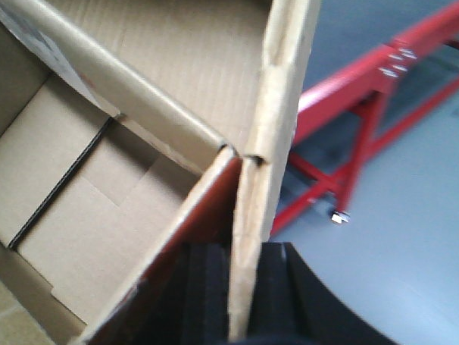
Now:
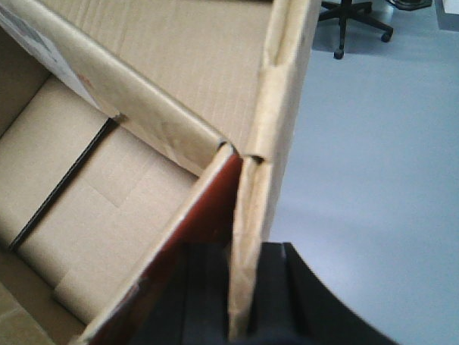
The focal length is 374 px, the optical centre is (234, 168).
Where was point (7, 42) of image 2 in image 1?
[8, 42]
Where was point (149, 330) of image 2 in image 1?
on the gripper
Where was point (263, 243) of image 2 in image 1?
on the gripper
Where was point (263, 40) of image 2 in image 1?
[263, 40]
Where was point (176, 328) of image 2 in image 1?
on the gripper
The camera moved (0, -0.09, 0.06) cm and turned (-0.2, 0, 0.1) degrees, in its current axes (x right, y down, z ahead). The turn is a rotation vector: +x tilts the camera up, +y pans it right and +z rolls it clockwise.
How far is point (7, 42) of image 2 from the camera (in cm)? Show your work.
Match in image 1: (8, 42)
Lens distortion: small
Corrected for the turn = (8, 42) rotated by (0.2, 0, -0.1) degrees = (8, 41)
Shift in x = 8 - 7 = 1 px, too small to triangulate
Depth by eye ≈ 29.3 cm
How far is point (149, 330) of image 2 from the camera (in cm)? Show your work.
Match in image 1: it moves with the camera, so can't triangulate
Depth by eye ≈ 7.5 cm
